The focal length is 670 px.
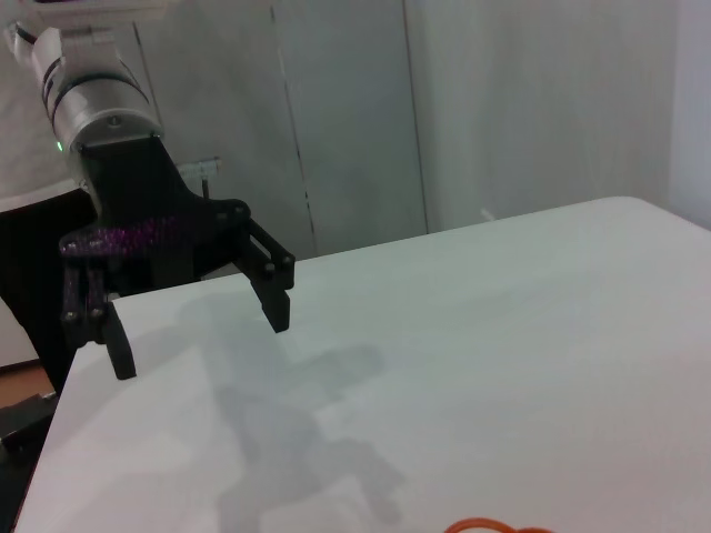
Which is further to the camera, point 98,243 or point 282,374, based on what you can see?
point 282,374

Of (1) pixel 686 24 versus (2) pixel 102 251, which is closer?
(2) pixel 102 251

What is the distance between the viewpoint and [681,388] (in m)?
0.450

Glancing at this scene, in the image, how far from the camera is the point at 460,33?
1.320 metres

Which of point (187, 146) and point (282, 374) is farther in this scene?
point (187, 146)

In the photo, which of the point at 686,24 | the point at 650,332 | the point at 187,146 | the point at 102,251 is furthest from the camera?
the point at 187,146

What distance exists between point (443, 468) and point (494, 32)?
3.081 ft

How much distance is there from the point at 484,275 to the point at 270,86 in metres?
1.137

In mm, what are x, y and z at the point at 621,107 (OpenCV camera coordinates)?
(319, -199, 837)

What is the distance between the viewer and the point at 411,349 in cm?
53.0

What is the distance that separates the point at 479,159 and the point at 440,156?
0.842 ft

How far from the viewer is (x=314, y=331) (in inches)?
22.58

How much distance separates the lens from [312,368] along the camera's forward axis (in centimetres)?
52.3

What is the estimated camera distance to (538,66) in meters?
1.034

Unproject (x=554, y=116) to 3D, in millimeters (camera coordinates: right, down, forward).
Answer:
(287, -229, 1014)

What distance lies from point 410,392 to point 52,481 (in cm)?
24.2

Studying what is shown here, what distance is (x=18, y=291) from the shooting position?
1.206 meters

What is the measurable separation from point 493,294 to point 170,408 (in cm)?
28.7

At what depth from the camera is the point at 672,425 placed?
0.418 m

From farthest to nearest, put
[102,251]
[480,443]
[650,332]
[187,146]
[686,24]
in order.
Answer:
[187,146], [686,24], [650,332], [480,443], [102,251]

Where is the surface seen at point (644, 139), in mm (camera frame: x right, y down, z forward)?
(332, -152, 800)

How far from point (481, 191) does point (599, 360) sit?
92.3 centimetres

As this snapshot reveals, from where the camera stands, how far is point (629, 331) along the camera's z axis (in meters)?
0.519
